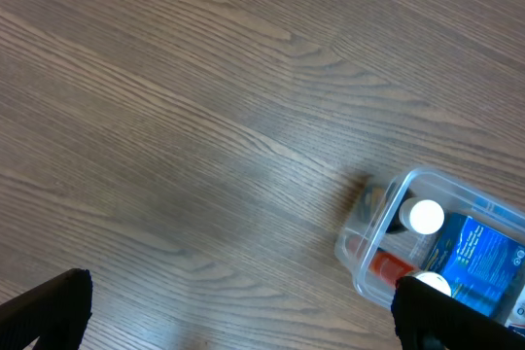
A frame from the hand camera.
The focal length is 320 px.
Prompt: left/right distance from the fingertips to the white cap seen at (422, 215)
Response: Something like 15.1 cm right.

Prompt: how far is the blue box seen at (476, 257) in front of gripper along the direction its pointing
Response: Estimated 20.3 cm.

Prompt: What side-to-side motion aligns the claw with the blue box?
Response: Best guess: 26.2 cm right.

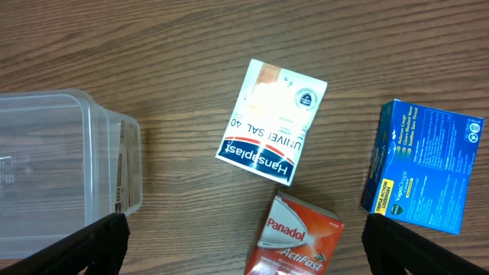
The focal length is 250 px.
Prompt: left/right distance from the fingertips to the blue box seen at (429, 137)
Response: Something like 17.6 cm right.

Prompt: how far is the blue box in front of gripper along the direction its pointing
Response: Estimated 14.0 cm.

